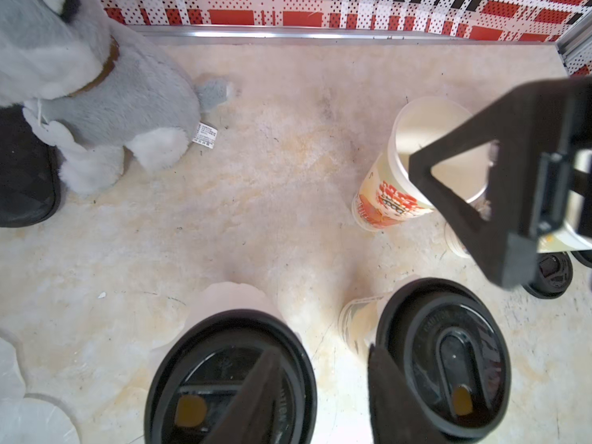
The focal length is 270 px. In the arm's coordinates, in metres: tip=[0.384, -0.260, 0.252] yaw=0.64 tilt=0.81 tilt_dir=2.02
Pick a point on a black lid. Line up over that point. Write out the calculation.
Black lid: at (205, 368)
Where the gripper would land: (301, 340)
Error right in the picture ≈ -0.049 m
Error up in the picture ≈ -0.009 m
Picture right, in the arm's axes = (cos(yaw), sin(yaw)) = (cos(0.64), sin(0.64)) = (0.802, 0.597)
Picture up, in the arm's axes = (-sin(yaw), cos(yaw)) = (-0.597, 0.802)
Move = error right · picture right + error up · picture up = -0.049 · (0.802, 0.597) + (-0.009) · (-0.597, 0.802) = (-0.034, -0.036) m
Target = tip + move = (0.384, -0.260) + (-0.034, -0.036) = (0.350, -0.296) m
Distance to move = √((-0.034)² + (-0.036)²) = 0.050 m
Lined up to begin with (within 0.02 m)? 0.050 ≥ 0.02, so no
